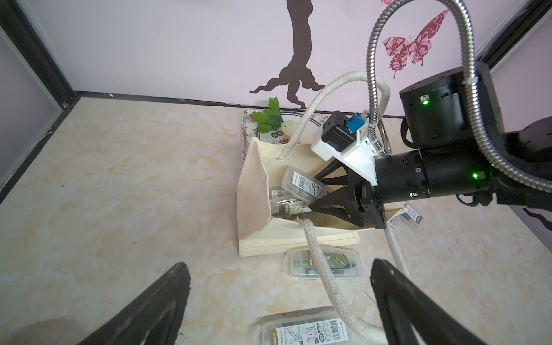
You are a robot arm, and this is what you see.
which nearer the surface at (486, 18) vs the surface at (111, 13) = the surface at (111, 13)
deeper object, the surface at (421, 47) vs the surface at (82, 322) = the surface at (421, 47)
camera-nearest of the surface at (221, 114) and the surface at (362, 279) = the surface at (362, 279)
